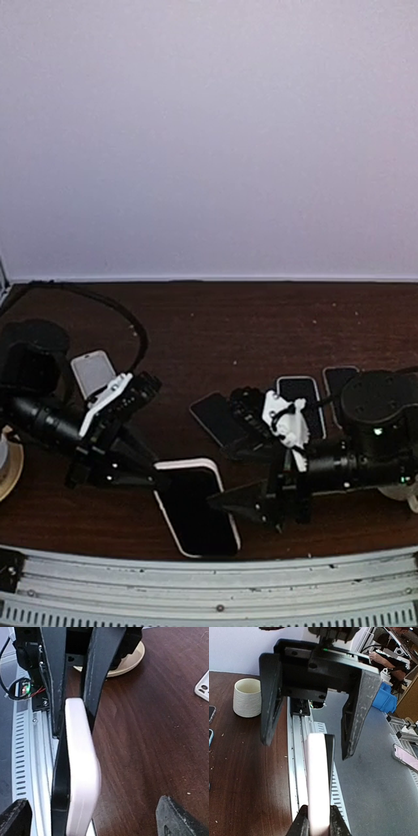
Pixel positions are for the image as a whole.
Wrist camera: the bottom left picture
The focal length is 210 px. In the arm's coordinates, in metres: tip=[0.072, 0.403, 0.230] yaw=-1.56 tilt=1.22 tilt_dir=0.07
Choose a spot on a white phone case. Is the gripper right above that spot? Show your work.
White phone case: at (83, 751)
Spot straight below the gripper: (94, 811)
Offset right in the picture ~ 0.000 m
Offset up in the picture ~ 0.016 m
Picture right, in the arm's axes = (cos(yaw), sin(yaw)) = (cos(-1.56), sin(-1.56)) = (0.011, -1.000)
Picture up, in the arm's axes = (-sin(yaw), cos(yaw)) = (1.000, 0.011)
Move = offset right * picture right + offset up * picture up = 0.000 * (0.011, -1.000) + 0.016 * (1.000, 0.011) = (0.016, 0.000) m
New position = tip + move = (0.072, 0.403) + (0.016, 0.000) = (0.088, 0.403) m
Length of the move = sqrt(0.016**2 + 0.000**2) = 0.016 m
Lined up (within 0.02 m)? 0.016 < 0.02, so yes
